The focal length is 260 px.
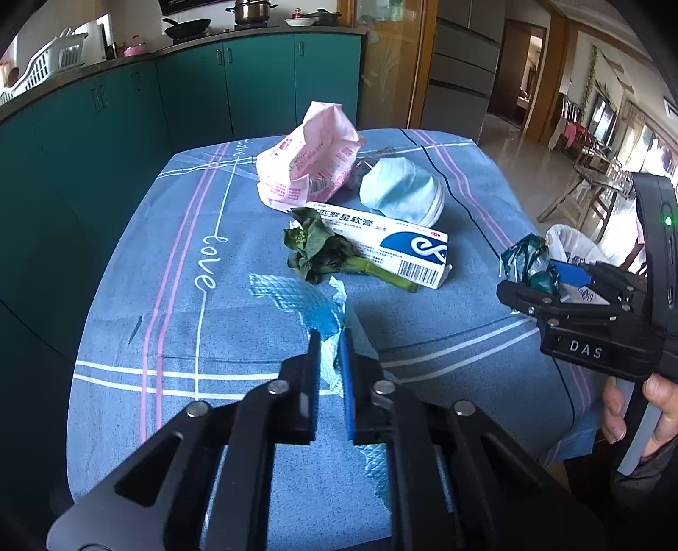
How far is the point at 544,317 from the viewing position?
0.12 metres

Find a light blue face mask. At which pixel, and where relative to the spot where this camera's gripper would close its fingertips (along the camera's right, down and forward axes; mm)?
(401,191), offset (61, -103, 76)

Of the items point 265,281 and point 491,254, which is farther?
point 491,254

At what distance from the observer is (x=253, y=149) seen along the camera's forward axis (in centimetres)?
37.5

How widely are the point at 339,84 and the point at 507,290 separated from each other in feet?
5.68

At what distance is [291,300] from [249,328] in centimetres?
5.5

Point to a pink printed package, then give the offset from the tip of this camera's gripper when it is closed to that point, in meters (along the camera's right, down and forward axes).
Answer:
[305,161], offset (-0.023, -0.148, 0.118)

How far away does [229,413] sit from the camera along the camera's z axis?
0.230 ft

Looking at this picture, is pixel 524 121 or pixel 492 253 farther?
pixel 524 121

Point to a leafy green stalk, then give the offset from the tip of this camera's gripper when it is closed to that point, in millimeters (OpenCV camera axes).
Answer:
[322, 254], offset (-4, -49, 70)

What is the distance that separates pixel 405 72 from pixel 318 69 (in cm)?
60.2

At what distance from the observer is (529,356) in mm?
163

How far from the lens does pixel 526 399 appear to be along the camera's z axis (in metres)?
0.14

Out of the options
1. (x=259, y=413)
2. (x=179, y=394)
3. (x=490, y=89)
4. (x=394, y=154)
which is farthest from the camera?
(x=490, y=89)

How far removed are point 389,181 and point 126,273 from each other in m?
0.27

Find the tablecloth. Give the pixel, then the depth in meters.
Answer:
[212, 339], 0.170 meters

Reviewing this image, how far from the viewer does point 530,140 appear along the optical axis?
8.304 ft

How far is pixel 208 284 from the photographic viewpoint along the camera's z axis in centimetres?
20.3

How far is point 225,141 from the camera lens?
1475 millimetres

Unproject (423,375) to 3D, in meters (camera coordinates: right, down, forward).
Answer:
(0.065, 0.070, 0.159)

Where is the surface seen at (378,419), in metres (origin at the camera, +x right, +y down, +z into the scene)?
(0.015, 0.044, 0.069)
